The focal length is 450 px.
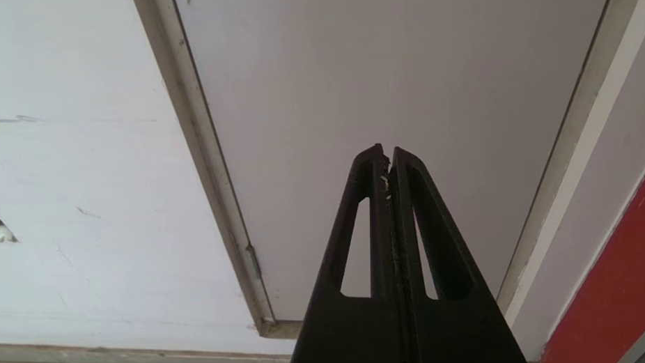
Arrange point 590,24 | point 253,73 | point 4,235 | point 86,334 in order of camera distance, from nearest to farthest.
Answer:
1. point 590,24
2. point 253,73
3. point 4,235
4. point 86,334

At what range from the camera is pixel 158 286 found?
35.60 inches

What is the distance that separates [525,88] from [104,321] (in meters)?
0.987

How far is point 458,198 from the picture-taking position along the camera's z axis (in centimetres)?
70.0

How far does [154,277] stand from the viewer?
0.886 meters

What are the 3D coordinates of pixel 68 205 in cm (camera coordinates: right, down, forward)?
(-42.2, 4.0, 76.6)

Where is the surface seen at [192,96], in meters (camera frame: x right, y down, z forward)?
(-0.179, -0.118, 0.632)

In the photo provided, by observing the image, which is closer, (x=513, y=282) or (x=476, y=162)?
(x=476, y=162)

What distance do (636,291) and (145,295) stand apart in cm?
86.9

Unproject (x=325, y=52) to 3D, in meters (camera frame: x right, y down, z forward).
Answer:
(0.004, -0.160, 0.561)

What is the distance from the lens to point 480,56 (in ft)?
1.767

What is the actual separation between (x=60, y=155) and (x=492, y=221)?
0.681 meters

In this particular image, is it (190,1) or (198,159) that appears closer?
(190,1)

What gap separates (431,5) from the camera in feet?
1.664

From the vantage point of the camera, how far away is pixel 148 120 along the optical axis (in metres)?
0.629

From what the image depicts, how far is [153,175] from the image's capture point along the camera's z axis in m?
0.697

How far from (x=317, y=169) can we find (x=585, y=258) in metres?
0.457

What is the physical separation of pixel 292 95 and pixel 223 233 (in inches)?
11.73

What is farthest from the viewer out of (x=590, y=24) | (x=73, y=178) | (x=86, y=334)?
(x=86, y=334)

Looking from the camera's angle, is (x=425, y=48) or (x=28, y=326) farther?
(x=28, y=326)

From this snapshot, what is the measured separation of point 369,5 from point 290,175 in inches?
11.47

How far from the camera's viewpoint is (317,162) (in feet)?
2.245

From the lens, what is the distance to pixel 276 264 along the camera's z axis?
2.852ft
